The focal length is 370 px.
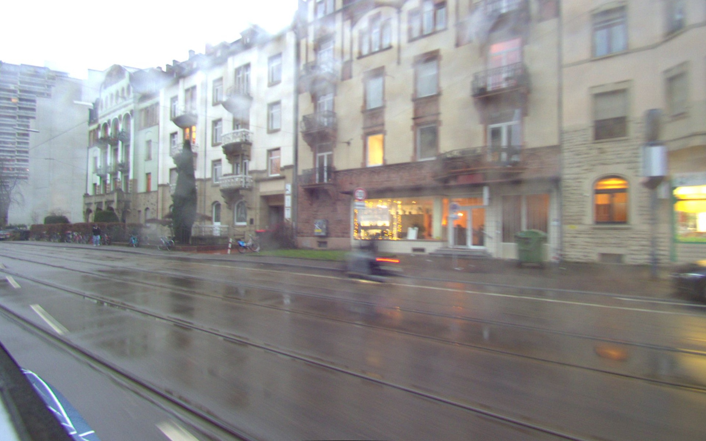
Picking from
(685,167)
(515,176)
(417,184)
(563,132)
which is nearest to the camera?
(685,167)

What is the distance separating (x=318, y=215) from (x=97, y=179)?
3717cm

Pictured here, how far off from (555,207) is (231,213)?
23.2 metres

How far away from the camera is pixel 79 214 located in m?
54.4

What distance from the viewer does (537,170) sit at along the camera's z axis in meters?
16.8

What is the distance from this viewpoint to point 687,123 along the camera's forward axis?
13.2 metres

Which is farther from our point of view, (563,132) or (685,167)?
(563,132)

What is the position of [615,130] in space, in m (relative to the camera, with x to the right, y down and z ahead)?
(11.04, -3.56, 15.11)

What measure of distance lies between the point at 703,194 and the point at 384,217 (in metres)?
14.5

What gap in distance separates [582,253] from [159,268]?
1750cm

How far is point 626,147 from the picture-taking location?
48.9ft

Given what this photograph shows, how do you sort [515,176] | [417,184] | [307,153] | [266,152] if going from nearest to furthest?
1. [515,176]
2. [417,184]
3. [307,153]
4. [266,152]

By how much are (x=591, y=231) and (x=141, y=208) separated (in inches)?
1626

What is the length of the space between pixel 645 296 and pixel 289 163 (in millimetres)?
21349

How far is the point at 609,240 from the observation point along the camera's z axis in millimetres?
15102

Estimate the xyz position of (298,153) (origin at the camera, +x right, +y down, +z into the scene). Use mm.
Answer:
(-3474, -4567, 26077)

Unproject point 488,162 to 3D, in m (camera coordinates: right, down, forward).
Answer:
(6.69, -2.60, 17.45)

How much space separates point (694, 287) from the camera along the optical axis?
8.82m

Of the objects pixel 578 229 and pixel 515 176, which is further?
pixel 515 176

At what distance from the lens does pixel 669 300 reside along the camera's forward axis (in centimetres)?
909

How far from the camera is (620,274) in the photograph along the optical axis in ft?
41.0

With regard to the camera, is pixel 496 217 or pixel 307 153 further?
pixel 307 153

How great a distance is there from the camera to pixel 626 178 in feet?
49.5
